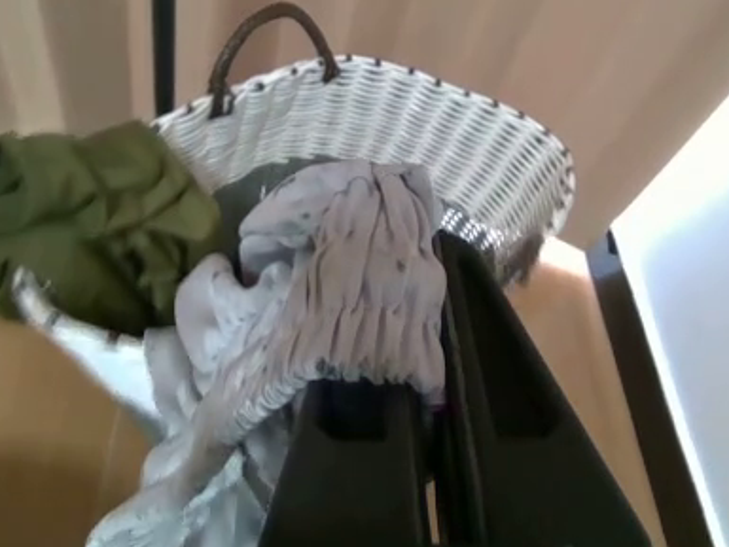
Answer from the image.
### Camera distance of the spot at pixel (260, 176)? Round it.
Roughly 69 centimeters from the viewpoint.

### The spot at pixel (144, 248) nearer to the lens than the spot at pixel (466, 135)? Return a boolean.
True

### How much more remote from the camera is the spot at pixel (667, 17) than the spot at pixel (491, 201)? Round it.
Looks like 11 centimeters.

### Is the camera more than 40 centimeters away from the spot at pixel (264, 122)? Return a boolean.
True

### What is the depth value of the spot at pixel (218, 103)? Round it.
It's 55 centimeters away.

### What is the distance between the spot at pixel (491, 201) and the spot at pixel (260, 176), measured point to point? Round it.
About 26 centimeters.

